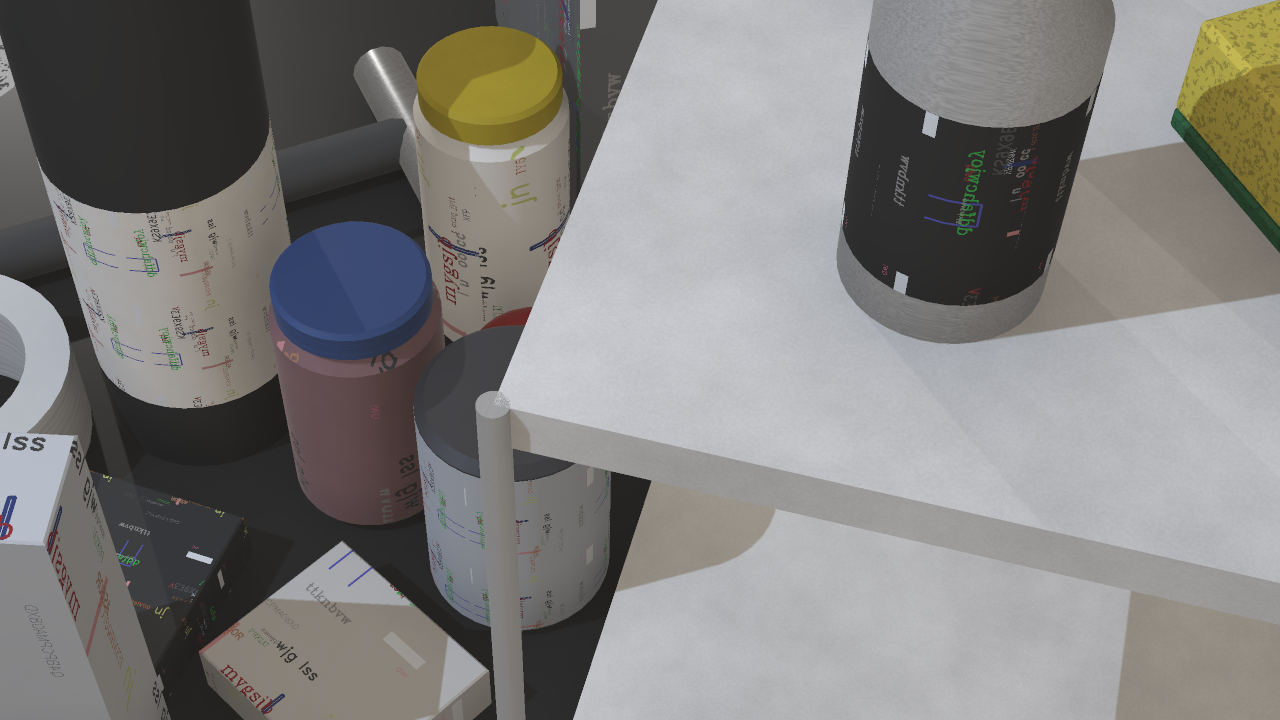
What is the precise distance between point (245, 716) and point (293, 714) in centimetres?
3.2

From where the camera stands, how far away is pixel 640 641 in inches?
29.96

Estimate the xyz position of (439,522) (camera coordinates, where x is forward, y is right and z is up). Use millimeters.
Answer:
(742, -77, -62)

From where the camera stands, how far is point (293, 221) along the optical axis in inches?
36.41

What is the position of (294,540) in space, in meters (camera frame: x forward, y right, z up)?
(0.808, -0.144, -0.075)

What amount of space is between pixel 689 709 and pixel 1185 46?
31.4 cm

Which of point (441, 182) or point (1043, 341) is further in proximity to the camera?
point (441, 182)

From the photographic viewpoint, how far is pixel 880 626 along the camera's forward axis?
0.77 m

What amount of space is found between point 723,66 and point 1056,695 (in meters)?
0.31

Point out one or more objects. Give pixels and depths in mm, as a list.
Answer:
- box [343,653]: 743 mm

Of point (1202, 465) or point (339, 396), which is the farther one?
point (339, 396)

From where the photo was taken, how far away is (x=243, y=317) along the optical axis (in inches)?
30.45

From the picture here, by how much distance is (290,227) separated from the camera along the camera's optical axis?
922mm

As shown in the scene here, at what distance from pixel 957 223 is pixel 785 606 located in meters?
0.33

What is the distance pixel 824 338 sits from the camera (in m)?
0.50

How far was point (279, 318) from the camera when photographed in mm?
731

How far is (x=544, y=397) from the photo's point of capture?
488 mm

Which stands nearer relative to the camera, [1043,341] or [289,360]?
[1043,341]
